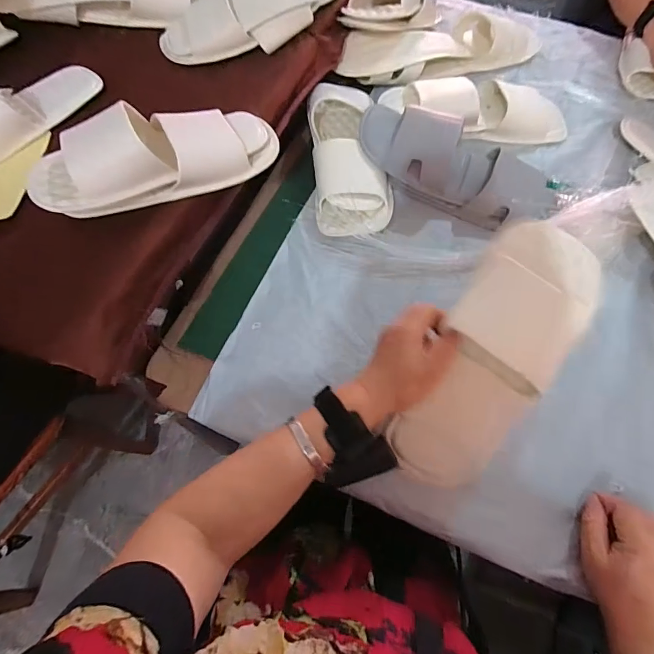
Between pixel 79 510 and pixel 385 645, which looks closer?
pixel 385 645

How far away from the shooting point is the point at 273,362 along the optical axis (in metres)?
0.481

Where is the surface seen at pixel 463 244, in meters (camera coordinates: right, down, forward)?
(0.191, -0.116, 0.561)

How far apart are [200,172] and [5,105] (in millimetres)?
261

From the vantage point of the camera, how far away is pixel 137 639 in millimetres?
214

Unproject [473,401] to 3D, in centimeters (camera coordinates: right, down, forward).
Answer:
(13.6, 6.8, 37.0)

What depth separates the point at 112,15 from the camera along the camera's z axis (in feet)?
1.905

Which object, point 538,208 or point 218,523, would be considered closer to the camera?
point 218,523

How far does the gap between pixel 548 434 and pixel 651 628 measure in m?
0.179

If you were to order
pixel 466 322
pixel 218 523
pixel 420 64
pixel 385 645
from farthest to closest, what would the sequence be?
1. pixel 420 64
2. pixel 466 322
3. pixel 218 523
4. pixel 385 645

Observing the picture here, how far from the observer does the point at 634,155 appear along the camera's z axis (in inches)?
24.78

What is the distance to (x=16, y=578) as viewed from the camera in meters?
0.942

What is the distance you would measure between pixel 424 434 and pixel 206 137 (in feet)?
1.253

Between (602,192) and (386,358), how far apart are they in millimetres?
410

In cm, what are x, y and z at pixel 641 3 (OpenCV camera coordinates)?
(57.8, -59.6, 73.7)

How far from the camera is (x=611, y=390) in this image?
1.579ft

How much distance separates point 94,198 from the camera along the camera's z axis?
0.403 m

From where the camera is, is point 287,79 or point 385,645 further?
point 287,79

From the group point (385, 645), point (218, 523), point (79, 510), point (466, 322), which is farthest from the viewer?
point (79, 510)

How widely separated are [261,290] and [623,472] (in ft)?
1.540

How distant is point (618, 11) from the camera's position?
0.771 meters

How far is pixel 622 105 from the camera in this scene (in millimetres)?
698

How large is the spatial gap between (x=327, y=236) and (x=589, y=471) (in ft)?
1.378
